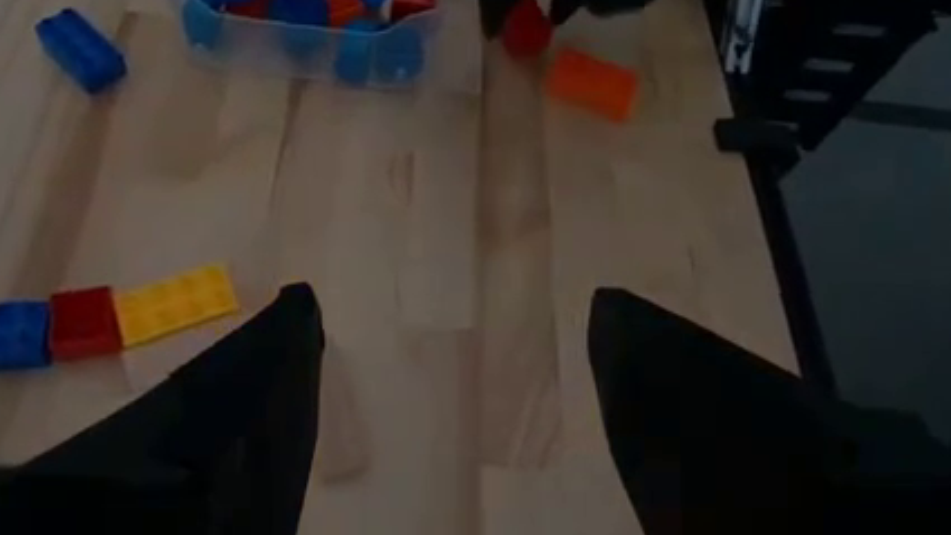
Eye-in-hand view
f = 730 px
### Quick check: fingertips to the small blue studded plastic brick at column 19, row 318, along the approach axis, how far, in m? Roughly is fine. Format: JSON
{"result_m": 0.25}

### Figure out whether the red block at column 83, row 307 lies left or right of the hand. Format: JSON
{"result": "left"}

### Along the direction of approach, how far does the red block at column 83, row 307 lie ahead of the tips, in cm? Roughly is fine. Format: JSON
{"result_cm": 26}

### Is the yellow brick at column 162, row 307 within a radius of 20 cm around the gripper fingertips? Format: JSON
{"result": false}

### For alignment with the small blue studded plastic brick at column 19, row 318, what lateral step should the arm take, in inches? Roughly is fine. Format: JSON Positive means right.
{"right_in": -9}

